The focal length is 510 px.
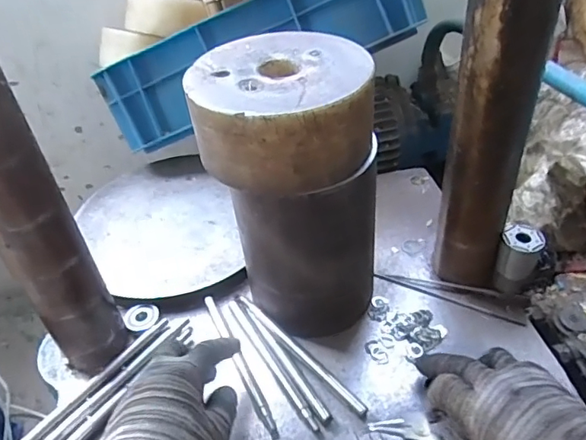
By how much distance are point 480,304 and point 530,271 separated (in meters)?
0.060

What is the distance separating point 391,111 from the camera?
816mm

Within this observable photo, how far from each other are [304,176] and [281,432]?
22.5 centimetres

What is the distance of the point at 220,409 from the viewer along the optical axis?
1.283 feet

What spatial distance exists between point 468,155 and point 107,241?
42.1 centimetres

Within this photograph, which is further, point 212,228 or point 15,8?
point 15,8

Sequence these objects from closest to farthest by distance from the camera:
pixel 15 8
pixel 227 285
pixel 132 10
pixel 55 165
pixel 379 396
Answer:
pixel 379 396
pixel 227 285
pixel 132 10
pixel 15 8
pixel 55 165

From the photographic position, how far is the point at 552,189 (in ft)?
2.165

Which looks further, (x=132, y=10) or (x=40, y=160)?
(x=132, y=10)

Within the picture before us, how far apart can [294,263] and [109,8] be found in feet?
2.112

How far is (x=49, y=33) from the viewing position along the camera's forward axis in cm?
88.1

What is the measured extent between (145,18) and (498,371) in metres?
0.671

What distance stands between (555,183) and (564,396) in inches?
14.83

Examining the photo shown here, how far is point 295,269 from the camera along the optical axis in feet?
1.474

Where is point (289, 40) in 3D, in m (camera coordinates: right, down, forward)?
(-0.003, -0.154, 0.441)

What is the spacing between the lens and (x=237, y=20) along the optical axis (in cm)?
65.2

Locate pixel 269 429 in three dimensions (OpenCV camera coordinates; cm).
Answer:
(-2.0, 18.1, 44.3)

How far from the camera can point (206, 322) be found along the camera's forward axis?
532 mm

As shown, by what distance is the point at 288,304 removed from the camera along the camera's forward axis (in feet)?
1.614

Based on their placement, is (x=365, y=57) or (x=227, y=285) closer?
(x=365, y=57)

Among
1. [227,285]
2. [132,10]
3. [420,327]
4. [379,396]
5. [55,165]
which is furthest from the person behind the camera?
[55,165]

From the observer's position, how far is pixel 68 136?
3.324 feet

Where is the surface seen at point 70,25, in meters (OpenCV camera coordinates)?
(-0.378, -0.330, 0.869)
